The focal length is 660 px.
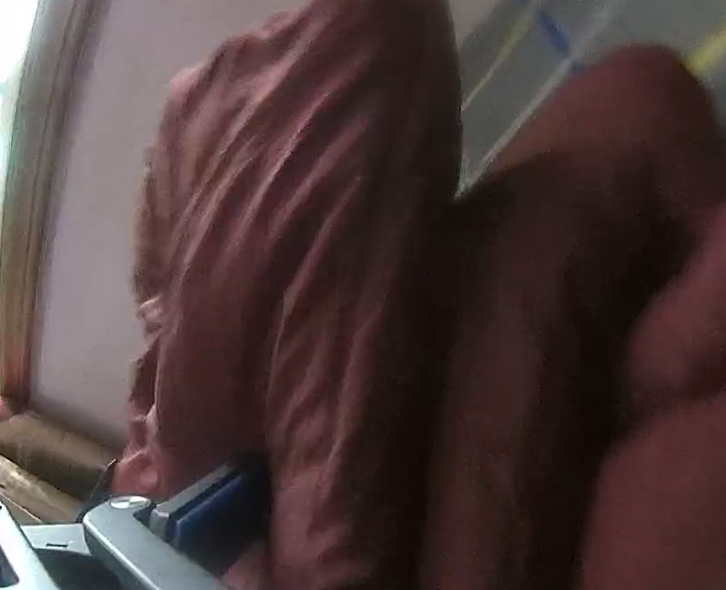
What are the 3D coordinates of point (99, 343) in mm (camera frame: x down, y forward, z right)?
(69, 917, -389)

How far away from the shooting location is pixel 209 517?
11.0 cm

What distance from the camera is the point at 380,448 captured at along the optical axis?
0.11 meters

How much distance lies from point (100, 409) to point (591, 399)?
1055 millimetres

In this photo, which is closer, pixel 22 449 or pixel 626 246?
pixel 626 246

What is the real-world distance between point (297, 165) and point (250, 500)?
0.06 metres

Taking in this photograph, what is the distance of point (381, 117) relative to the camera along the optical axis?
11.9 centimetres

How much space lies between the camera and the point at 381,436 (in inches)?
4.23

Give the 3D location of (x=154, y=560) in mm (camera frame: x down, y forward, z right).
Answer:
(34, 79, -28)

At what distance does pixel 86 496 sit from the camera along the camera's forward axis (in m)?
0.97

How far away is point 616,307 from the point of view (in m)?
0.10

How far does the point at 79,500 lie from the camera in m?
0.94

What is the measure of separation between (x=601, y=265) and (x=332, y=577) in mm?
67

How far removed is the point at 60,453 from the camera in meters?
0.96

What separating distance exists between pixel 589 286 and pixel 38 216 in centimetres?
81.8
